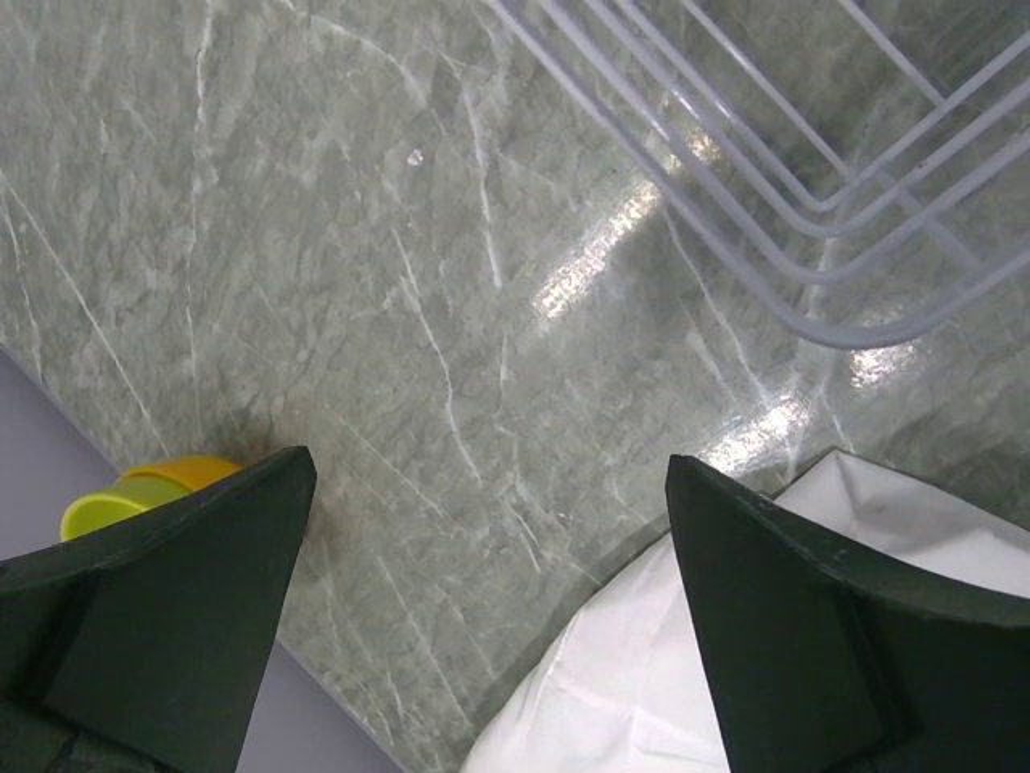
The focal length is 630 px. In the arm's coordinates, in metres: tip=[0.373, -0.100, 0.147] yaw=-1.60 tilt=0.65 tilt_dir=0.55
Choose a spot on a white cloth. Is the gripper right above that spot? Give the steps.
White cloth: at (617, 701)
Spot straight below the gripper: (624, 332)
Offset right in the image ~ 0.017 m
Offset up in the image ~ -0.167 m
Image right, in the arm's axes = (cos(yaw), sin(yaw)) = (cos(-1.60), sin(-1.60)) = (-0.029, -1.000)
Image up, in the arm's axes = (-sin(yaw), cos(yaw)) = (1.000, -0.029)
Move = offset right * image right + offset up * image up = 0.017 * (-0.029, -1.000) + (-0.167) * (1.000, -0.029) = (-0.167, -0.012) m
Target = tip + move = (0.373, -0.100) + (-0.167, -0.012) = (0.206, -0.112) m
Length of the move = sqrt((-0.167)**2 + (-0.012)**2) = 0.167 m
Lined up (within 0.02 m)? 0.167 >= 0.02, so no
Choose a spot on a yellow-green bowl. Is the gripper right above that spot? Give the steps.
Yellow-green bowl: at (137, 495)
Spot straight below the gripper: (624, 332)
Offset right in the image ~ -0.218 m
Offset up in the image ~ -0.088 m
Image right, in the arm's axes = (cos(yaw), sin(yaw)) = (cos(-1.60), sin(-1.60)) = (-0.029, -1.000)
Image up, in the arm's axes = (-sin(yaw), cos(yaw)) = (1.000, -0.029)
Move = offset right * image right + offset up * image up = -0.218 * (-0.029, -1.000) + (-0.088) * (1.000, -0.029) = (-0.082, 0.221) m
Target = tip + move = (0.373, -0.100) + (-0.082, 0.221) = (0.291, 0.121) m
Length of the move = sqrt((-0.082)**2 + 0.221**2) = 0.236 m
Lined up (within 0.02 m)? 0.236 >= 0.02, so no
